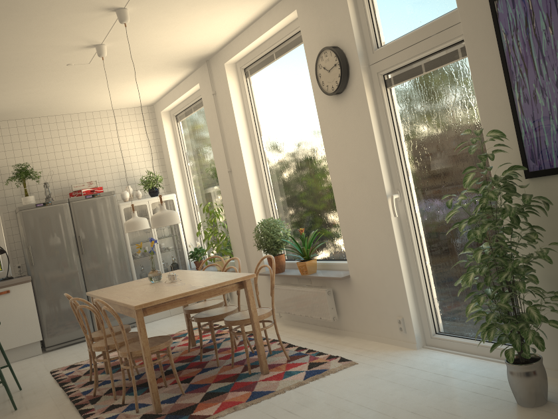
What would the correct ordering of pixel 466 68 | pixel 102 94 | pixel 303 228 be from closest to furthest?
pixel 466 68
pixel 303 228
pixel 102 94

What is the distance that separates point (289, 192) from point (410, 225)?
1838 mm

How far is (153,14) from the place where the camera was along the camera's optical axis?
468 centimetres

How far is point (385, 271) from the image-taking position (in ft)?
14.4

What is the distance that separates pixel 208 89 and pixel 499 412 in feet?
15.5

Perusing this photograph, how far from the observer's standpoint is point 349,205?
464 centimetres

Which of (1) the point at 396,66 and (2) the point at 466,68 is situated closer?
(2) the point at 466,68

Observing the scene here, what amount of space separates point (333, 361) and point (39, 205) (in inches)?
176

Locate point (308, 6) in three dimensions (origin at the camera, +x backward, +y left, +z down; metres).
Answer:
(-4.62, -0.23, -1.61)

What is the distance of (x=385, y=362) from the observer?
13.5ft

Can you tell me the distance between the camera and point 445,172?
3.83 metres

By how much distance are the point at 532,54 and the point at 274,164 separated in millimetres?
3312

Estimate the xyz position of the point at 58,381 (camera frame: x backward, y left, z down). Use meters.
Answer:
(-5.49, 2.02, 1.57)

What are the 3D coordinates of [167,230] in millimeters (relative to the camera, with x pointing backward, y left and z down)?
(-7911, 1493, 277)

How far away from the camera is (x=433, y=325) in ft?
13.8

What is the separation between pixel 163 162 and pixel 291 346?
422 cm

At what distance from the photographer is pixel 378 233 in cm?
439

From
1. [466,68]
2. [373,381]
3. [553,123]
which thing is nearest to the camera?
[553,123]

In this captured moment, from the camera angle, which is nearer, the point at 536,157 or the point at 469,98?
the point at 536,157

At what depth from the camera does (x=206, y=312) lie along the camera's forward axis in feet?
16.8

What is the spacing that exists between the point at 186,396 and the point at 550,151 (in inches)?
114

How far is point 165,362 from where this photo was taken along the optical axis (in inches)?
211

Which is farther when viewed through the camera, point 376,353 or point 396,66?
point 376,353
